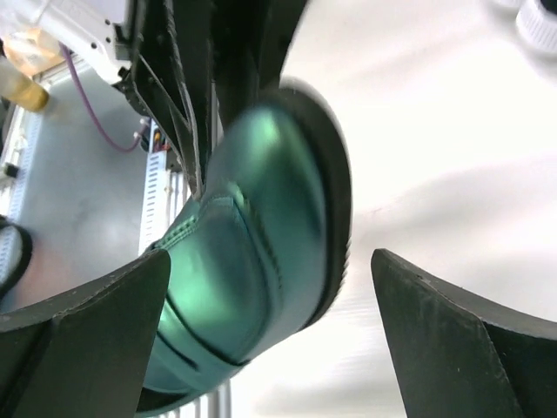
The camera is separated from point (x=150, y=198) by 57cm.
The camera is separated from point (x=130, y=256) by 54cm.
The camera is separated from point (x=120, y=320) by 10cm.
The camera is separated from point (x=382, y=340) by 36cm.
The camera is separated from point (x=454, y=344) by 8cm.
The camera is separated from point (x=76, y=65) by 82cm.
